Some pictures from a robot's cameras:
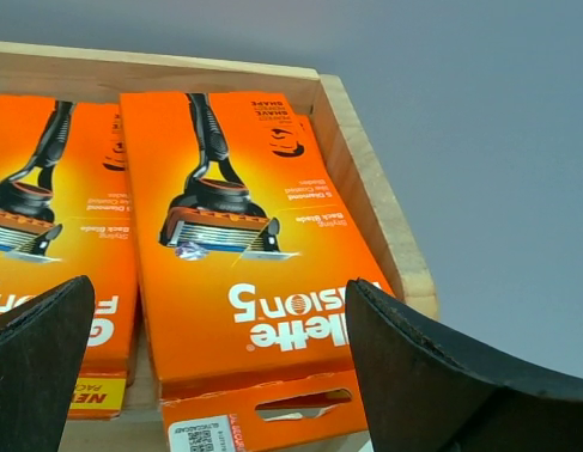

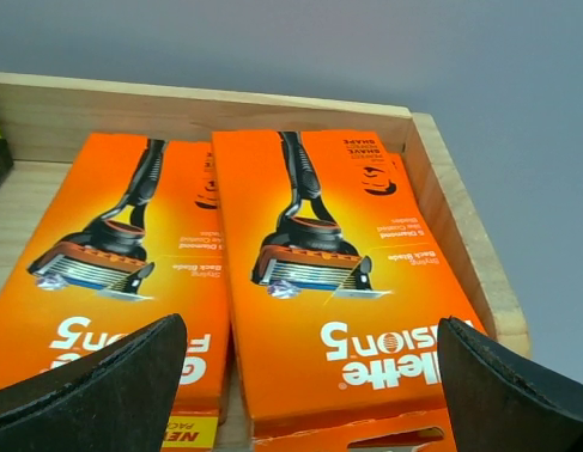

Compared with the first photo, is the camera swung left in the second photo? yes
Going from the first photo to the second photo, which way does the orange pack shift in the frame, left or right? right
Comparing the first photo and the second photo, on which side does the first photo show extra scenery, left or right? right
